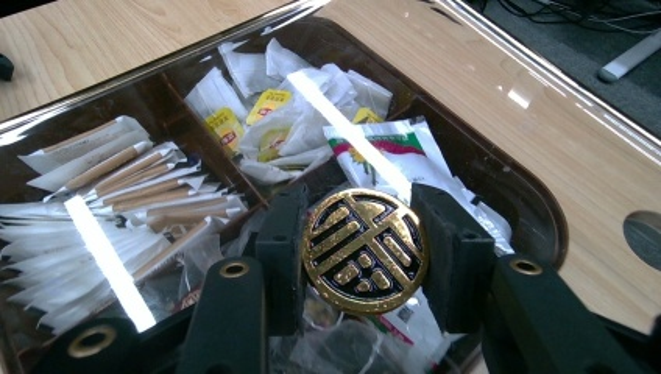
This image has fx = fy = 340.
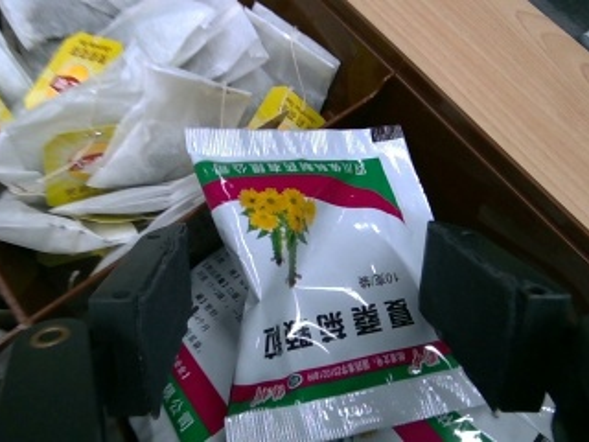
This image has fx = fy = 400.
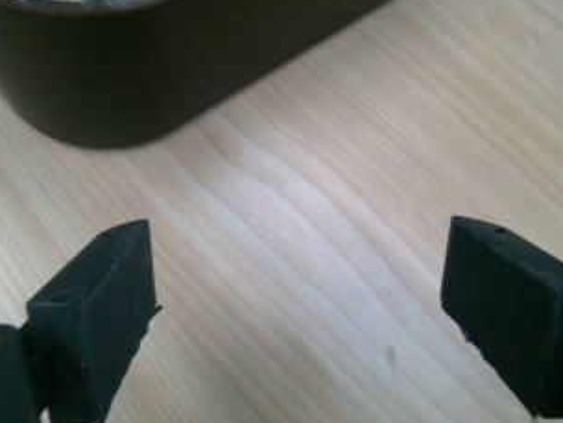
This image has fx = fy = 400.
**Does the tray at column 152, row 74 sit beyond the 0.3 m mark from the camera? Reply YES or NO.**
NO.

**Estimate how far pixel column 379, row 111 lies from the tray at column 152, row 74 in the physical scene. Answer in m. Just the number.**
0.108

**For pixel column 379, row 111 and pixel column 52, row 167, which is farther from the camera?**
pixel column 379, row 111

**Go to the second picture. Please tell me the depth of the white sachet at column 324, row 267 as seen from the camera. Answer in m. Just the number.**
0.103

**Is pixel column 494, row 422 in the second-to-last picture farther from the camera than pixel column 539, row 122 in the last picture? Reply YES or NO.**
NO.

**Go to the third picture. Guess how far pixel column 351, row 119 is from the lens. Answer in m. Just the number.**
0.186

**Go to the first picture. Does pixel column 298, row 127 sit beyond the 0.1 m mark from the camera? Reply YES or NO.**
YES.

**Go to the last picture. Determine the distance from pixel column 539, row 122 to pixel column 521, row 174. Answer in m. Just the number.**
0.039

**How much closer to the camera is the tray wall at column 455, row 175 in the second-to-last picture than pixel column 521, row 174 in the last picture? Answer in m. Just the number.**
0.060

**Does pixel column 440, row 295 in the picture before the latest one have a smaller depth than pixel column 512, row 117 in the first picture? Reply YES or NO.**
YES.

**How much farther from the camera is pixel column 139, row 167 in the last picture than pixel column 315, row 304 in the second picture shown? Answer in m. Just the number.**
0.053

